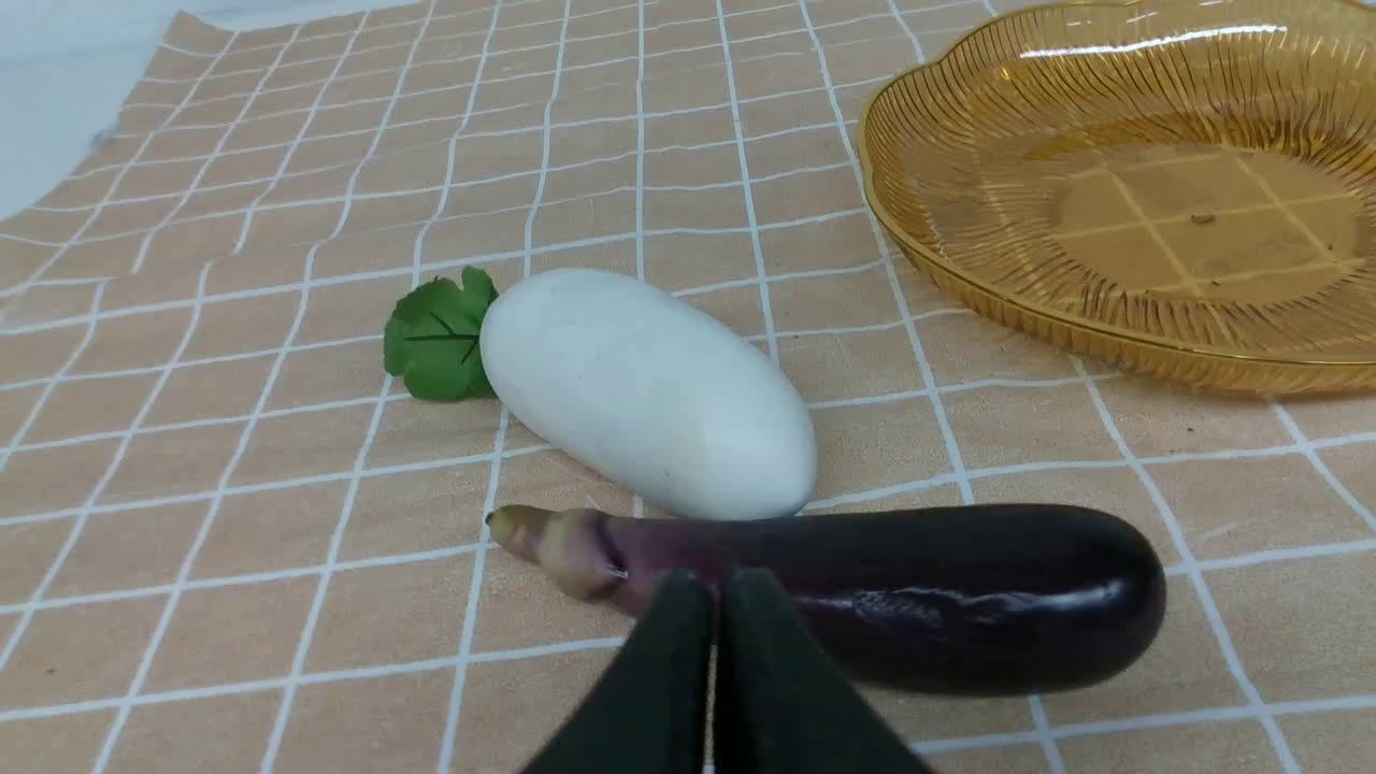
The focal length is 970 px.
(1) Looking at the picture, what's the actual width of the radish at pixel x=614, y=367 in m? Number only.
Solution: 0.057
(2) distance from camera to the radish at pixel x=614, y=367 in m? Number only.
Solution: 0.274
